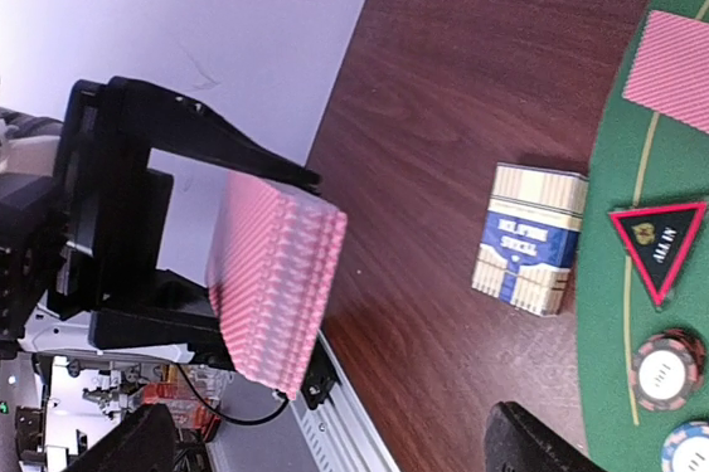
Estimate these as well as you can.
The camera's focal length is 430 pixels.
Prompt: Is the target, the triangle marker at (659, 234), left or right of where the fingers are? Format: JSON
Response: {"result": "right"}

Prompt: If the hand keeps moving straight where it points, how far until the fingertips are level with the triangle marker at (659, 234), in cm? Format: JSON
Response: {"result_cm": 9.7}

